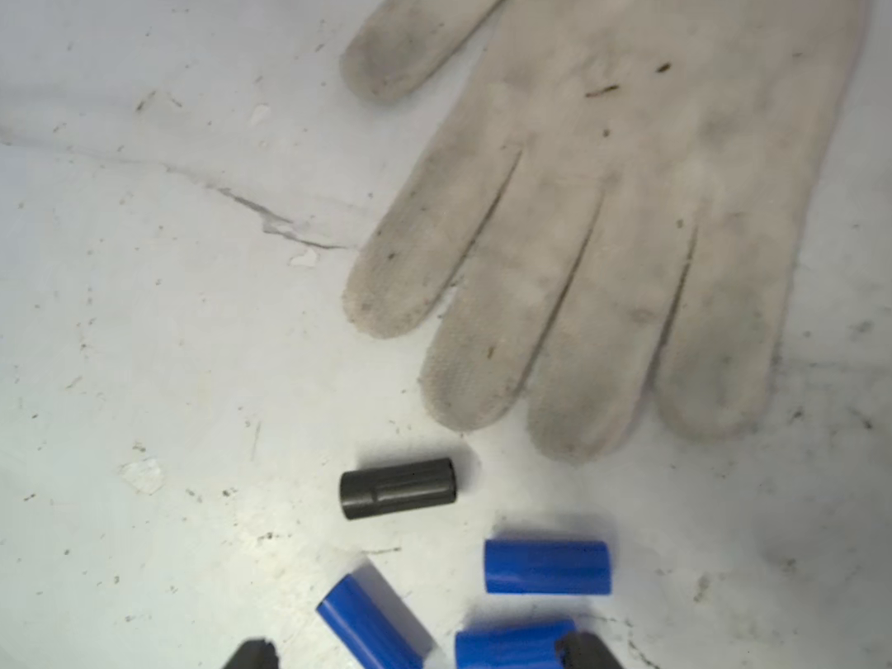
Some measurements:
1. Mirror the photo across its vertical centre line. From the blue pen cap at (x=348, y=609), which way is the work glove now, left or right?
left
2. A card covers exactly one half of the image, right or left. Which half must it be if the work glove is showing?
left
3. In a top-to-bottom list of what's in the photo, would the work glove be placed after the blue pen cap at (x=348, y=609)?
no
